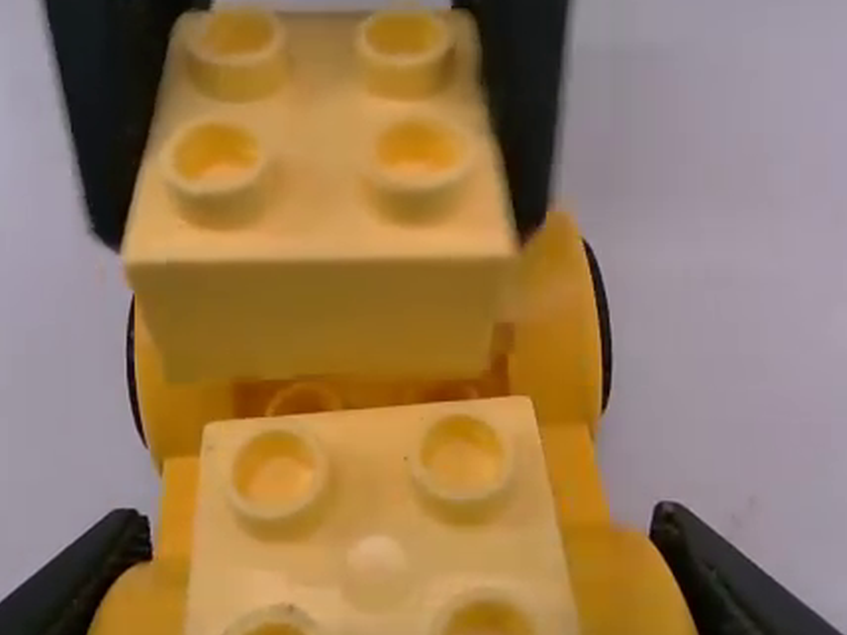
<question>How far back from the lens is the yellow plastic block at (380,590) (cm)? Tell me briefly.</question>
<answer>Looks like 6 cm.</answer>
